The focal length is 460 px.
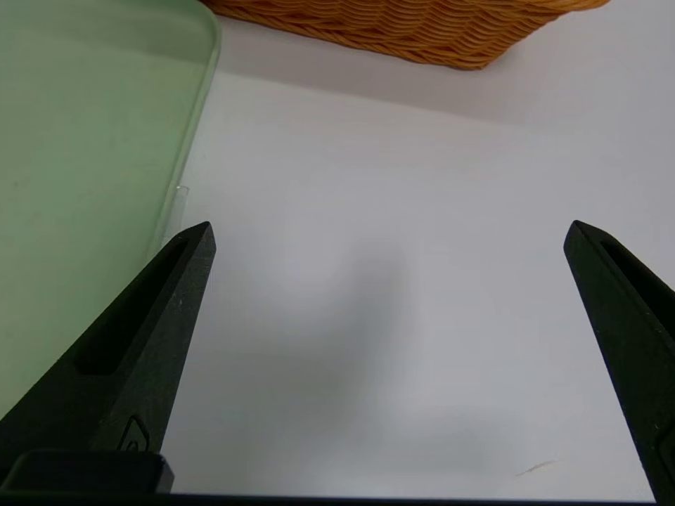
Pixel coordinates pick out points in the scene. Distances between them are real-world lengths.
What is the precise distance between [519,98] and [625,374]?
0.265 meters

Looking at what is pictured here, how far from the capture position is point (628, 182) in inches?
11.52

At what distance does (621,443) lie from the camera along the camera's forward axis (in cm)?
22.3

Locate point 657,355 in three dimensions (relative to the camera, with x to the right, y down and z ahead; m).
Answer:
(0.056, 0.018, 0.077)

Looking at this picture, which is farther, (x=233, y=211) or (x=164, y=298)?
(x=233, y=211)

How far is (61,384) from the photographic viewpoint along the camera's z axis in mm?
67

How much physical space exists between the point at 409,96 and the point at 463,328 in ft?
0.507

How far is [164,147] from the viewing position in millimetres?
253

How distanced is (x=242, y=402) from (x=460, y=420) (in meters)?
0.104

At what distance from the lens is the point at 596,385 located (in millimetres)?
234

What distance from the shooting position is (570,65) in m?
0.330

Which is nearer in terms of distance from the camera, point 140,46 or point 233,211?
point 233,211

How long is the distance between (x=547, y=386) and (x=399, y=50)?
0.739ft

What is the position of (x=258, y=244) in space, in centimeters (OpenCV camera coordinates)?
(-4.1, -0.4, 24.1)

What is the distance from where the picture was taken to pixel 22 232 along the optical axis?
0.225 meters

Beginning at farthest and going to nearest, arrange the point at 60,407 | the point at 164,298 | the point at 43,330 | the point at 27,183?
the point at 27,183
the point at 43,330
the point at 164,298
the point at 60,407

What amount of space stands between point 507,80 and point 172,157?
0.229 meters

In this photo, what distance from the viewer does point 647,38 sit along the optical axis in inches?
14.02

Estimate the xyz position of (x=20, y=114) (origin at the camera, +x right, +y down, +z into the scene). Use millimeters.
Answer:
(-172, -75, 250)

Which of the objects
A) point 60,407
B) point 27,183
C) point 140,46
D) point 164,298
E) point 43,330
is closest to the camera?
point 60,407

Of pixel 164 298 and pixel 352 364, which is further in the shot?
pixel 352 364

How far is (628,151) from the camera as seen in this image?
0.996 ft

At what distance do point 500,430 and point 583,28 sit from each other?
31.4 cm
